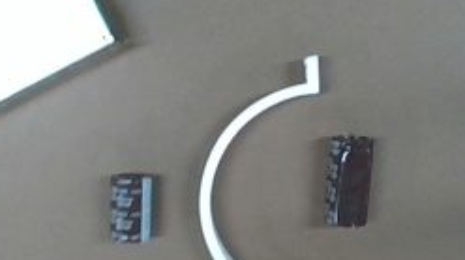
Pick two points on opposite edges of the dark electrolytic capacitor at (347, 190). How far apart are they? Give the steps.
True size ~ 6.2 cm
Opposite edges: (345, 227), (352, 137)
Size in the image = sqrt((352 - 345)**2 + (227 - 137)**2) = 90 px
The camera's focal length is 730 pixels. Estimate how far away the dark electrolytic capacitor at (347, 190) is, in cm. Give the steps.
Depth = focal length * true size / size in the image = 730 * 6.2 / 90 = 50.3 cm
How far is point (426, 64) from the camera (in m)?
0.50
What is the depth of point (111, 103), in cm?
52.1
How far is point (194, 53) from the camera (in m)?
0.51
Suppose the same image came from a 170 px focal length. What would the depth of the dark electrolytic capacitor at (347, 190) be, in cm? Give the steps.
Depth = focal length * true size / size in the image = 170 * 6.2 / 90 = 11.7 cm
